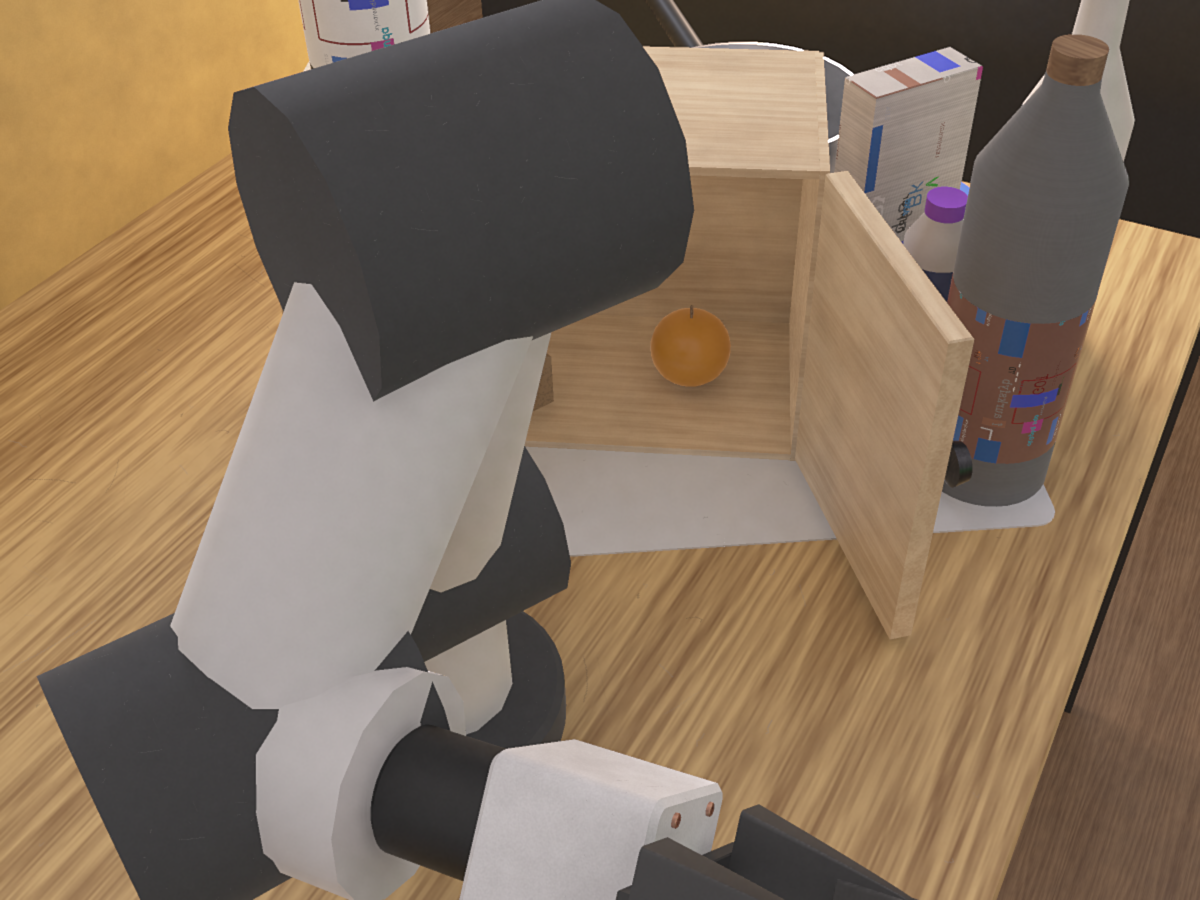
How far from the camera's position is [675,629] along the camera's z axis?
0.826 meters

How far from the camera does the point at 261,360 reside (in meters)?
1.037

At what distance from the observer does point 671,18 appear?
1197 millimetres

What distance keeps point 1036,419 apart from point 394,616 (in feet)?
1.728

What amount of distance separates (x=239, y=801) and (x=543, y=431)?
53.0 centimetres

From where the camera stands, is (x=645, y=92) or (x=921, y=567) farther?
(x=921, y=567)

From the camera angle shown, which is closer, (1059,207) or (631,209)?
(631,209)

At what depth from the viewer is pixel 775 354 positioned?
101.8 centimetres

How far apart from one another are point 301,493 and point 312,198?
0.100 meters

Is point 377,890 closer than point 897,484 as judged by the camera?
Yes

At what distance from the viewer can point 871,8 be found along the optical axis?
1378mm

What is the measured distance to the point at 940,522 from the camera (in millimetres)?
889

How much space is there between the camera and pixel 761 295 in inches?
40.64

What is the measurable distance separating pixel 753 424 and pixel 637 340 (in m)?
0.131

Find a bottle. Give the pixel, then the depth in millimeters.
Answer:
(1034, 270), 771 millimeters

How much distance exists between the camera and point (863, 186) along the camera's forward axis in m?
1.019

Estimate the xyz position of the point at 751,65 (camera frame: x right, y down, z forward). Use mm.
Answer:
(102, -258, 883)

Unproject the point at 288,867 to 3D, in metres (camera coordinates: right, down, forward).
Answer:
(-0.109, 0.147, 0.463)
